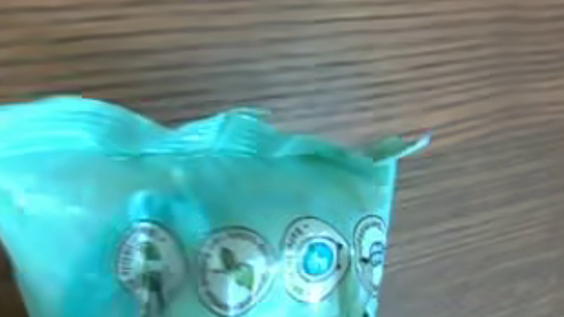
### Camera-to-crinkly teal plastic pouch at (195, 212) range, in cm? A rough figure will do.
9

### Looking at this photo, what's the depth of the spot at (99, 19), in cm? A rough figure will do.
11

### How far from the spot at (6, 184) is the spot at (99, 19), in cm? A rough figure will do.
4

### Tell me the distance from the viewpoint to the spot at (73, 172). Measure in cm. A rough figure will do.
9

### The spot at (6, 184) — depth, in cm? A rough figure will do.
8

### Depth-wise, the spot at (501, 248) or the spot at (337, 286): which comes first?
spot at (337, 286)

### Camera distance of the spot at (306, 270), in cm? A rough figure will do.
9

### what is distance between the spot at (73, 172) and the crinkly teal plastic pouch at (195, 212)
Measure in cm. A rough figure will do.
2

